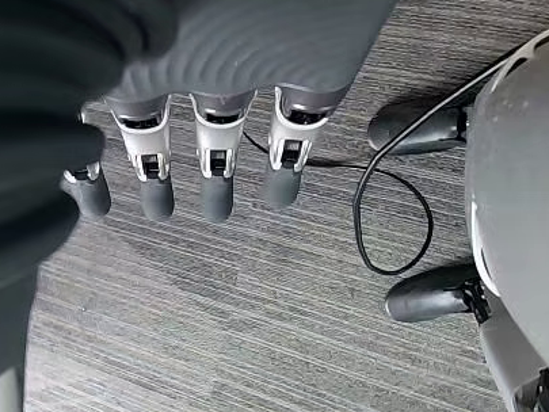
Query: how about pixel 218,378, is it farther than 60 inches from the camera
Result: no
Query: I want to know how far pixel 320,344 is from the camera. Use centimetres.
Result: 73.9 centimetres
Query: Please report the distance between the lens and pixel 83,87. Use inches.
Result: 2.2 inches
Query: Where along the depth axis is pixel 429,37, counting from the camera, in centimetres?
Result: 60.4 centimetres
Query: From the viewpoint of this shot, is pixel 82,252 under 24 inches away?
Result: no
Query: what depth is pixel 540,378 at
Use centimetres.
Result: 39.0 centimetres
